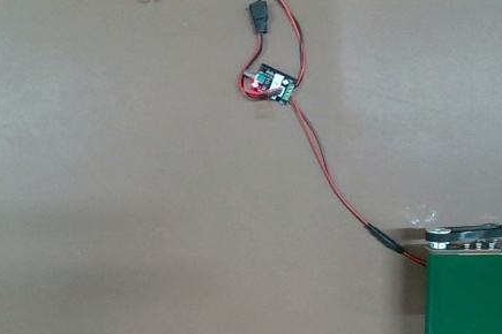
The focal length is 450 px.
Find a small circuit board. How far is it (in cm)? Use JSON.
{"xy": [270, 78], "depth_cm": 55.3}
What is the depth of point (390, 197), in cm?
57.6
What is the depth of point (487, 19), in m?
0.545
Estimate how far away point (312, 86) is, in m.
0.562
